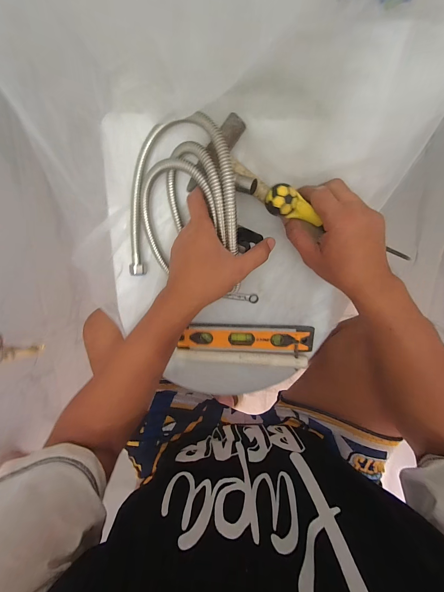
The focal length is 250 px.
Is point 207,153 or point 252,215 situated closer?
point 207,153

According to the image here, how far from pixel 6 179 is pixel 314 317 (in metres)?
0.61

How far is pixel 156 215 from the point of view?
0.35 m

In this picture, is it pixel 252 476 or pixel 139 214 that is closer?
pixel 252 476

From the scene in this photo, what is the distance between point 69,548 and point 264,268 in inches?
14.16

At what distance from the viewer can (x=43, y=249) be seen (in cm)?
55.5

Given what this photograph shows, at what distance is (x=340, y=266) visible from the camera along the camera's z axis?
0.928 ft

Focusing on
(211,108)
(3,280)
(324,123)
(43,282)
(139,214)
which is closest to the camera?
(324,123)

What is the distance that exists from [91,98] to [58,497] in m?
0.40

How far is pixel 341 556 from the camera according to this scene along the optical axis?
190 millimetres

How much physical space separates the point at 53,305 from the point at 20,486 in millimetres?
435

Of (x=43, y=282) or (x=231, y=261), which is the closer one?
(x=231, y=261)

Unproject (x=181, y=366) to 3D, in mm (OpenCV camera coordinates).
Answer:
(-67, 119, 419)

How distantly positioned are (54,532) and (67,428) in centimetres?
11.1

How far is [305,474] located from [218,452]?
11.0 centimetres

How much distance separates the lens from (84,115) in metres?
0.27

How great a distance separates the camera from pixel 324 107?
0.810 feet

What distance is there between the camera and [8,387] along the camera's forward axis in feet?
1.60

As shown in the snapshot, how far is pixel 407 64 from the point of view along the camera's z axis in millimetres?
191

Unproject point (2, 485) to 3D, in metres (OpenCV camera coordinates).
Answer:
(-0.231, 0.199, 0.262)

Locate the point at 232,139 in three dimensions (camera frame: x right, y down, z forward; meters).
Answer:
(0.013, -0.187, 0.298)

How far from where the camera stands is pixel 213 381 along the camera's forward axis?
1.386 ft

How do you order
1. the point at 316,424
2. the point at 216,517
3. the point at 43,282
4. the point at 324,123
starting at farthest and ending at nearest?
the point at 43,282 → the point at 316,424 → the point at 324,123 → the point at 216,517
